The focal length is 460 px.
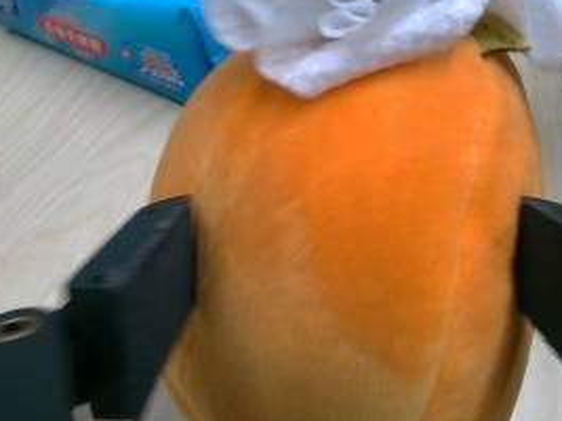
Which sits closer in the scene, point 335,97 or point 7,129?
point 335,97

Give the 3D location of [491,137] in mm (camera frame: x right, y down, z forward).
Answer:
(40, -14, 84)

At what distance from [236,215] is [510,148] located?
56 millimetres

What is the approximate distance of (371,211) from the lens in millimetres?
77

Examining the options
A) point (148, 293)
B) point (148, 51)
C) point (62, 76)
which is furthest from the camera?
point (62, 76)

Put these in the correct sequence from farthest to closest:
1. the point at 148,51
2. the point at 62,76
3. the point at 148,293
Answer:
the point at 62,76 > the point at 148,51 > the point at 148,293

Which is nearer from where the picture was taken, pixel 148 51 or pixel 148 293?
pixel 148 293

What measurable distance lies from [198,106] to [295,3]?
31mm

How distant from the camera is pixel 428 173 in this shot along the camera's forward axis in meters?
0.078

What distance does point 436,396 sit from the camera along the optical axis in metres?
0.074

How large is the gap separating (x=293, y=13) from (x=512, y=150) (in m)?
0.052

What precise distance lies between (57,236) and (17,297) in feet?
0.102

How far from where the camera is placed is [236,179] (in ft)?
0.284

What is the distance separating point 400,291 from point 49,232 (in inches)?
7.22

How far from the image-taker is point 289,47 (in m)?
0.092

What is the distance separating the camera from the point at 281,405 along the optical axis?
7.9 centimetres

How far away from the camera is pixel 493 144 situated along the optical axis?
0.084 m

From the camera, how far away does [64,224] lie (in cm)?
21.4

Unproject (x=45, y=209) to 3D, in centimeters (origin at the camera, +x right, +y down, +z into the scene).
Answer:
(-10.9, -0.1, 22.0)

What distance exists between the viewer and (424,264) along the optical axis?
2.93 inches

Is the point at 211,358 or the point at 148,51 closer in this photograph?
the point at 211,358

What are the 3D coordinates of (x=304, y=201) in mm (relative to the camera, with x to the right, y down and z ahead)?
(4, -2, 79)

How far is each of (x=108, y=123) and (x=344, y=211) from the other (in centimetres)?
21.9
